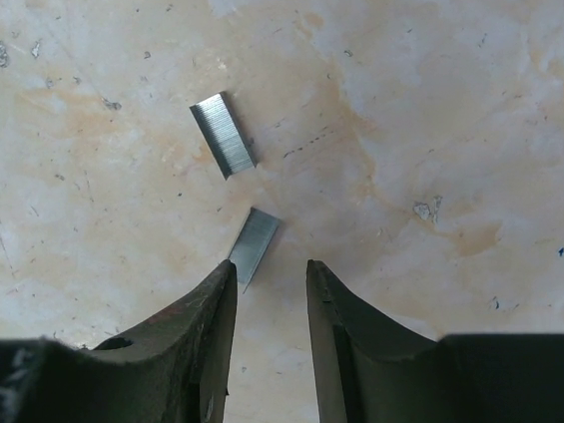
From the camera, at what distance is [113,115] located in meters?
0.147

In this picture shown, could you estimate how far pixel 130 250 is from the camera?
0.166 meters

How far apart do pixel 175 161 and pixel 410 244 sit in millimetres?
102

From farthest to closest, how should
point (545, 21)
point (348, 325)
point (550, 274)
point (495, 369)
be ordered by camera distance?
point (550, 274), point (545, 21), point (348, 325), point (495, 369)

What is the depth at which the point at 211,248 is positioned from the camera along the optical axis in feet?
0.541

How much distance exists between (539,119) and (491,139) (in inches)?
0.72

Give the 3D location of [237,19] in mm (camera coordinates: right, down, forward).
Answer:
(-16, -66, 135)

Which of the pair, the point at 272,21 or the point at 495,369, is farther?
the point at 272,21

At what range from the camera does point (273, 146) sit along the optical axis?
15.0 cm

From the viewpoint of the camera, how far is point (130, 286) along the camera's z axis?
0.172 meters

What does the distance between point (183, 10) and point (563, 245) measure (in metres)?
0.176

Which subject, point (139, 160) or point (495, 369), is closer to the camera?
point (495, 369)

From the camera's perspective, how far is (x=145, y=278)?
17.0 cm

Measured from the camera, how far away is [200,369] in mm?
74

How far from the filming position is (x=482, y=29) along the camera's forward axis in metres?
0.135

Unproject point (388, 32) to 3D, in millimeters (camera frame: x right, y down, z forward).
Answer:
(37, -62, 135)

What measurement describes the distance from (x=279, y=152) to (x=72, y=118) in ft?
0.260

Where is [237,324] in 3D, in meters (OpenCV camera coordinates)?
(-0.020, 0.052, 0.178)

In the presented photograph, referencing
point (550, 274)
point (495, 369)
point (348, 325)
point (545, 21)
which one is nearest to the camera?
point (495, 369)

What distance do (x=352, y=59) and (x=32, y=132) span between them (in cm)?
12.4

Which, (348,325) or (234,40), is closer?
(348,325)

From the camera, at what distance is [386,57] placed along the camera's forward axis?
13.8cm

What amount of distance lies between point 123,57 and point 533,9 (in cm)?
14.4
